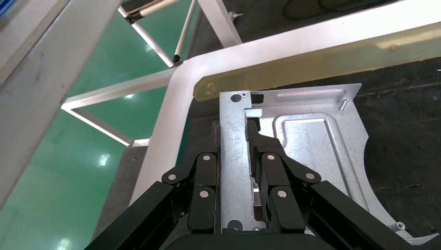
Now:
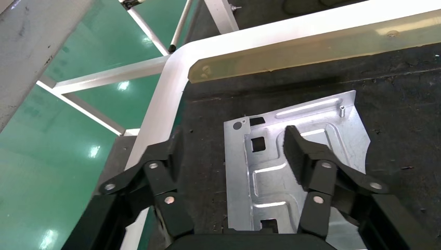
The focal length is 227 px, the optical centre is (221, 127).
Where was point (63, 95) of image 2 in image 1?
[72, 109]
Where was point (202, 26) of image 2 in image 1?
[205, 35]
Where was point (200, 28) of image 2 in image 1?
[203, 37]
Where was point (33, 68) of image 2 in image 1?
[50, 108]
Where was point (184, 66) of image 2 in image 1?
[189, 82]
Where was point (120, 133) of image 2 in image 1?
[128, 144]
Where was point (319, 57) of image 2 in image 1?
[321, 72]
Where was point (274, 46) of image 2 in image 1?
[276, 61]
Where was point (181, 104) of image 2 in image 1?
[188, 122]
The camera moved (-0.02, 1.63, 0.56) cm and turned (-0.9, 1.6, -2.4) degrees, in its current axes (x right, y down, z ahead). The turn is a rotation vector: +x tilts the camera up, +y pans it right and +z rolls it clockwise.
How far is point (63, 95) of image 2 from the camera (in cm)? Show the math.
Same point in image 1: (72, 109)
Lens distortion: small
Corrected for the turn = (72, 109) rotated by (0.9, -1.6, 2.4) degrees = (63, 99)
Parallax in y = 99 - 95 = 4 px, too small to triangulate
Estimated depth ≈ 80.6 cm
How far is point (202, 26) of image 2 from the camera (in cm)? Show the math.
Same point in image 1: (205, 35)
Lens distortion: small
Corrected for the turn = (205, 35) rotated by (0.9, -1.6, 2.4) degrees = (202, 30)
Parallax in y = 30 - 26 = 4 px, too small to triangulate
Estimated depth ≈ 117.9 cm
